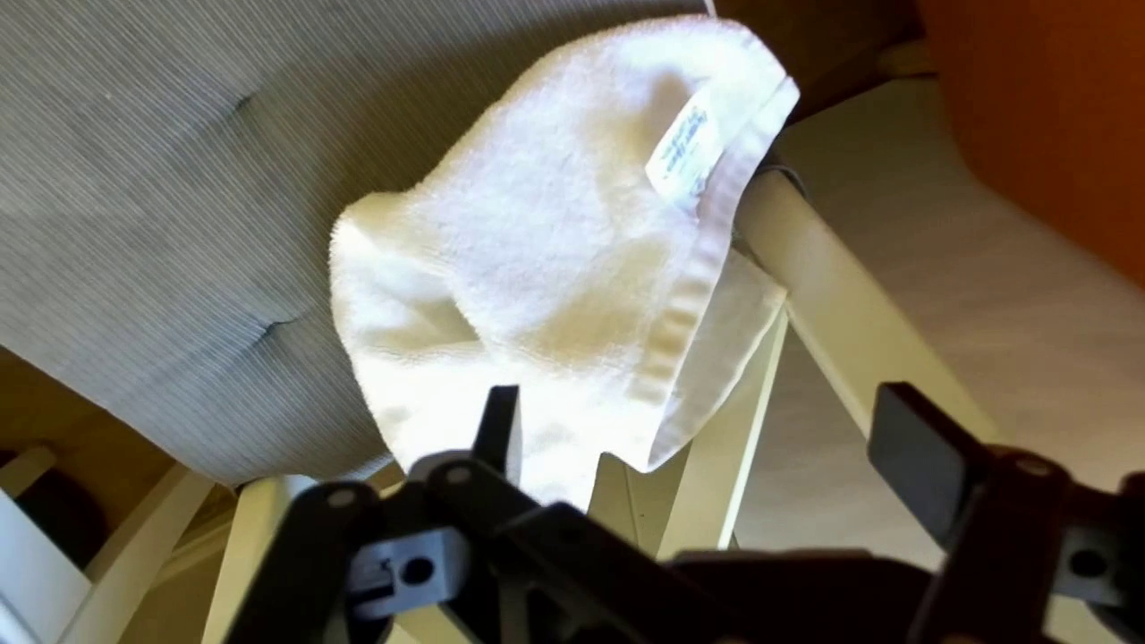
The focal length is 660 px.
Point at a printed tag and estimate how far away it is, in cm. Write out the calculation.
Location: (690, 148)
Opposite edges: (664, 198), (710, 106)
Span in pixels = √((710 - 664)² + (198 - 106)²) = 103 px
Physical span ≈ 4.1 cm
Distance from the camera = focal length · physical span / span in pixels = 660 · 4.1 / 103 = 26.3 cm
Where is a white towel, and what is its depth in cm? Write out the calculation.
Location: (526, 274)
Opposite edges: (478, 120), (708, 417)
Span in pixels = √((708 - 478)² + (417 - 120)²) = 376 px
Physical span ≈ 15.1 cm
Distance from the camera = focal length · physical span / span in pixels = 660 · 15.1 / 376 = 26.5 cm
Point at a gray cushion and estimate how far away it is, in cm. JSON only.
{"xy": [208, 117], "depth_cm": 28.6}
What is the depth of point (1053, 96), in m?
0.346
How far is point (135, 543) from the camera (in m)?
0.703
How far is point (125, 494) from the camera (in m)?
1.050
